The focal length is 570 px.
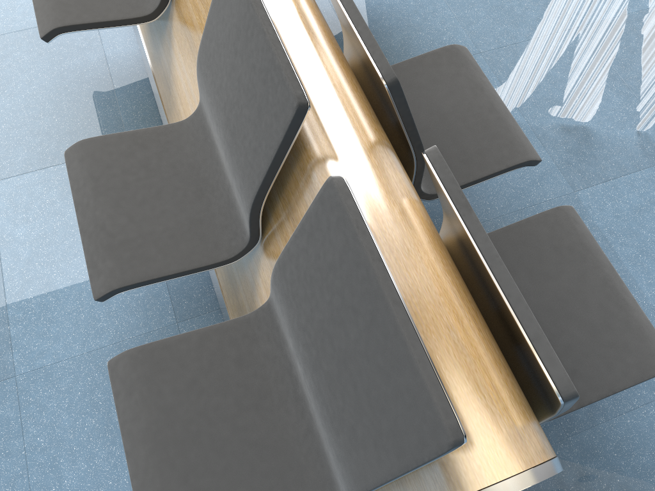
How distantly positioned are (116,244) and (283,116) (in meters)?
0.62

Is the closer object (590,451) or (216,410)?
(216,410)

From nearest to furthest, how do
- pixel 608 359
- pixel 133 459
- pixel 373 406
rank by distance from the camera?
pixel 373 406
pixel 133 459
pixel 608 359

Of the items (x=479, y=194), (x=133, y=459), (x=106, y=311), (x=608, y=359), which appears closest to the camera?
(x=133, y=459)

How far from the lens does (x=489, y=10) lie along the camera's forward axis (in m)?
2.52

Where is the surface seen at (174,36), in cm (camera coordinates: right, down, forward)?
(-51, -70, 190)

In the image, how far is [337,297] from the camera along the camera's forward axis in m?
1.01

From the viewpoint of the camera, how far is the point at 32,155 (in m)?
2.07

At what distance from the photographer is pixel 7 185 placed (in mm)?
2008

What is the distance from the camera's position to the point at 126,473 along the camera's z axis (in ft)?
5.20

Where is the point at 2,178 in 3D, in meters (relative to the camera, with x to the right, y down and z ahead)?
(-1.16, -0.24, 2.02)

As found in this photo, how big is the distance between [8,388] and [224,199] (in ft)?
2.88

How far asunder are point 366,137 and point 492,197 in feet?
3.36

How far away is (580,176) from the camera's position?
6.93 feet

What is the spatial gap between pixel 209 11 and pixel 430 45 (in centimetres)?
127

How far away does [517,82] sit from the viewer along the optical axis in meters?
2.09

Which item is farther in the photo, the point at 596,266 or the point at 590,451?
the point at 590,451

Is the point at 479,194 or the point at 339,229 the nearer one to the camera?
the point at 339,229

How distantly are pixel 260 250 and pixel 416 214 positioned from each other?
517mm

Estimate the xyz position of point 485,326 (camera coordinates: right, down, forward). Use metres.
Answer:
(0.28, 0.15, 1.03)

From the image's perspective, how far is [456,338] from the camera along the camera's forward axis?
974mm

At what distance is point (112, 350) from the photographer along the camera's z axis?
5.73ft

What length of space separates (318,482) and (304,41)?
0.98 m
